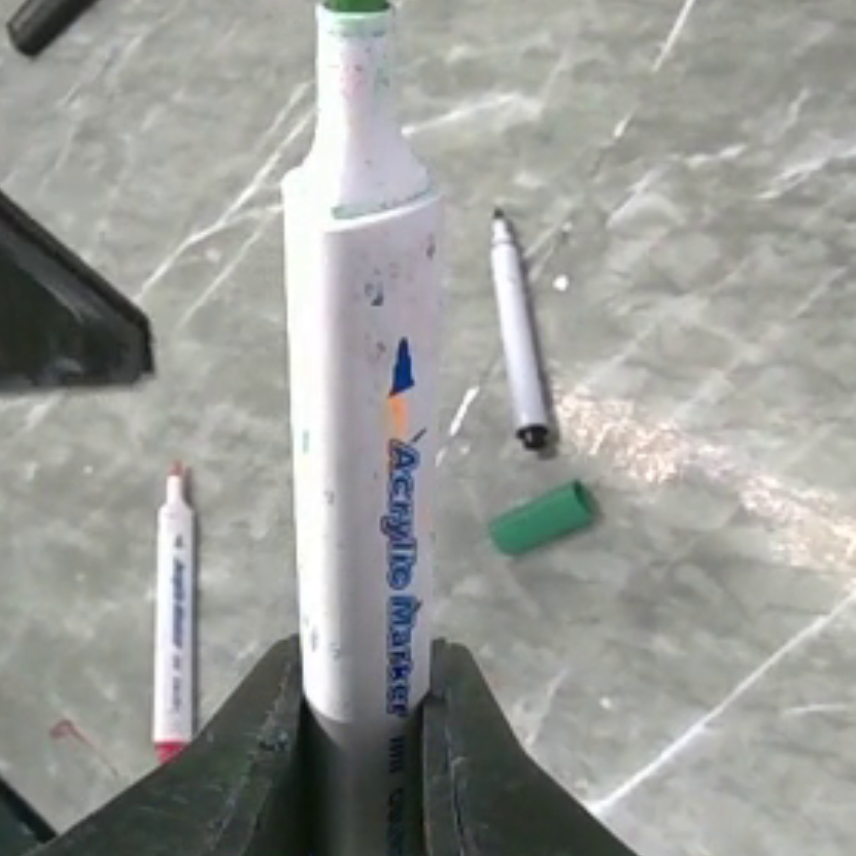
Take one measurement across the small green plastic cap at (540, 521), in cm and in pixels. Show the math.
Physical size ≈ 3.3 cm
Opposite edges: (496, 543), (591, 498)
Size in the image = √((591 − 496)² + (543 − 498)²) = 105 px
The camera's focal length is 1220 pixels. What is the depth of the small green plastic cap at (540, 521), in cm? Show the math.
Distance = focal length × physical size ÷ size in the image = 1220 × 3.3 ÷ 105 = 38.3 cm
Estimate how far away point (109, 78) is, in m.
0.55
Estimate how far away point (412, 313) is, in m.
0.10
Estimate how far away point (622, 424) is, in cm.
36.9
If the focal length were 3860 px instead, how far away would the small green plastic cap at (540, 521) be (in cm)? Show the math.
Distance = focal length × physical size ÷ size in the image = 3860 × 3.3 ÷ 105 = 121.3 cm
